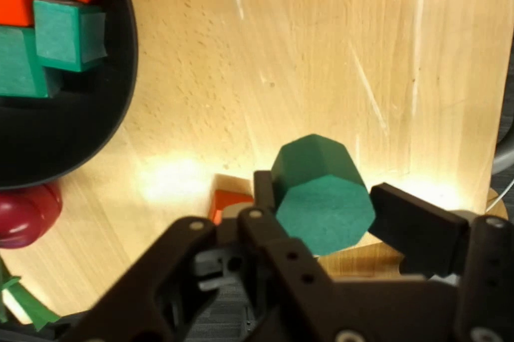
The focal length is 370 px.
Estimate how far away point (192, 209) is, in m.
0.311
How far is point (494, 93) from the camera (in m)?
0.301
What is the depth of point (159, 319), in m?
0.081
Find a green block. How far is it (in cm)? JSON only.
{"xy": [324, 208], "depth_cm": 14.5}
